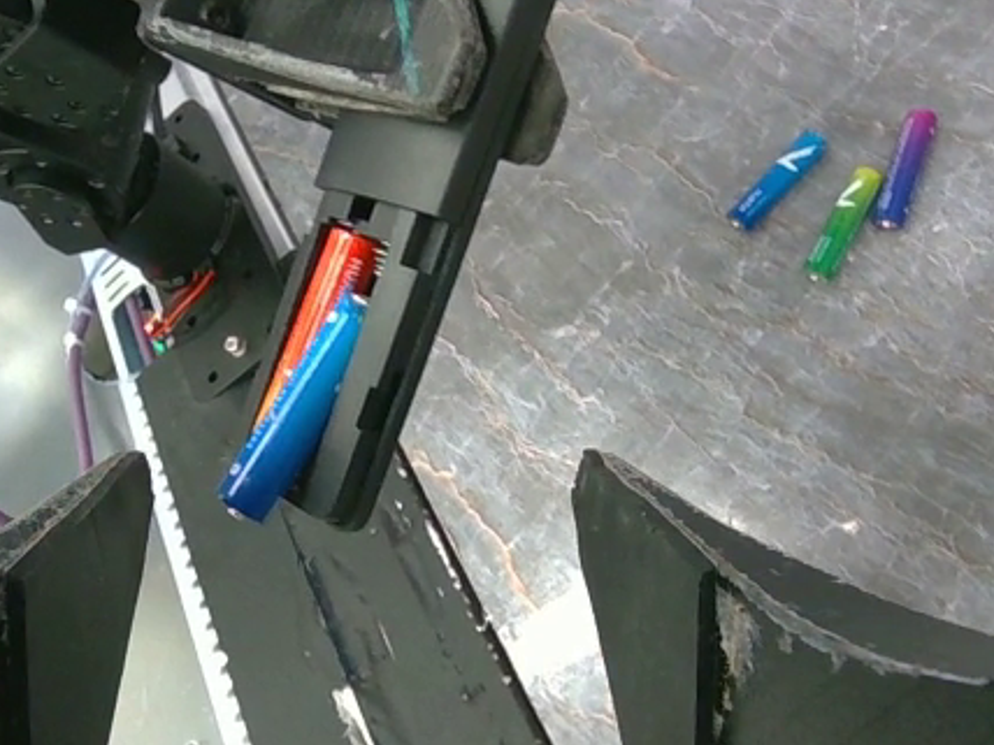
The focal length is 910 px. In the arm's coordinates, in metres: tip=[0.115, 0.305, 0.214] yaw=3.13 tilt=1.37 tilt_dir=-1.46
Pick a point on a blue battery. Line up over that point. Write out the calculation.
Blue battery: pixel (807, 149)
Going straight down, the gripper lands at: (361, 474)
Offset right in the picture ≈ 0.075 m
Offset up in the picture ≈ 0.165 m
Picture right, in the arm's axes = (cos(yaw), sin(yaw)) = (cos(3.13), sin(3.13)) = (-1.000, 0.012)
Picture up, in the arm's axes = (-sin(yaw), cos(yaw)) = (-0.012, -1.000)
Move = offset right × picture right + offset up × picture up = 0.075 × (-1.000, 0.012) + 0.165 × (-0.012, -1.000) = (-0.077, -0.164) m
New position = tip + move = (0.115, 0.305) + (-0.077, -0.164) = (0.038, 0.141) m
Distance to move = √((-0.077)² + (-0.164)²) = 0.181 m
Lined up before moving (within 0.02 m)? 0.181 ≥ 0.02, so no
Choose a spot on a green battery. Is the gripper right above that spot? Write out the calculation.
Green battery: pixel (853, 203)
Going straight down, the gripper lands at: (361, 474)
Offset right in the picture ≈ 0.084 m
Offset up in the picture ≈ 0.137 m
Picture right, in the arm's axes = (cos(yaw), sin(yaw)) = (cos(3.13), sin(3.13)) = (-1.000, 0.012)
Picture up, in the arm's axes = (-sin(yaw), cos(yaw)) = (-0.012, -1.000)
Move = offset right × picture right + offset up × picture up = 0.084 × (-1.000, 0.012) + 0.137 × (-0.012, -1.000) = (-0.086, -0.136) m
New position = tip + move = (0.115, 0.305) + (-0.086, -0.136) = (0.029, 0.169) m
Distance to move = √((-0.086)² + (-0.136)²) = 0.161 m
Lined up (within 0.02 m)? 0.161 ≥ 0.02, so no
